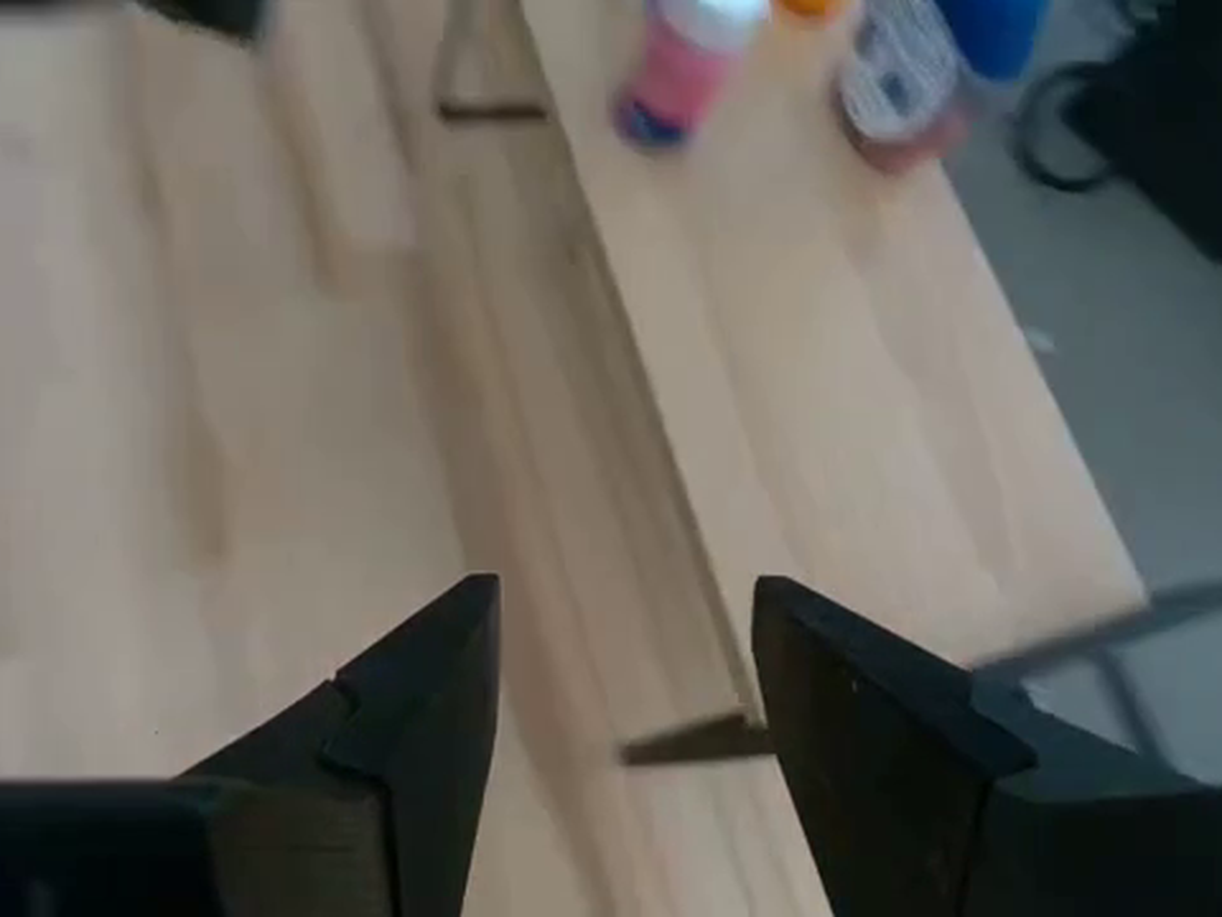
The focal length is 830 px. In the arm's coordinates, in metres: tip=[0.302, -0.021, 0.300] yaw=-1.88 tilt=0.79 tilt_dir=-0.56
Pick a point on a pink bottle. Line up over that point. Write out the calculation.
Pink bottle: at (709, 47)
Where the gripper would land: (424, 758)
Offset right in the image: about 0.071 m
Offset up in the image: about 0.240 m
Image right, in the arm's axes = (cos(yaw), sin(yaw)) = (cos(-1.88), sin(-1.88)) = (-0.304, -0.953)
Image up, in the arm's axes = (-sin(yaw), cos(yaw)) = (0.953, -0.304)
Move = offset right * image right + offset up * image up = 0.071 * (-0.304, -0.953) + 0.240 * (0.953, -0.304) = (0.207, -0.141) m
Goal = tip + move = (0.302, -0.021) + (0.207, -0.141) = (0.509, -0.162) m
Length of the move = sqrt(0.207^2 + (-0.141)^2) = 0.250 m
Already lined up (within 0.02 m)? 0.250 >= 0.02, so no
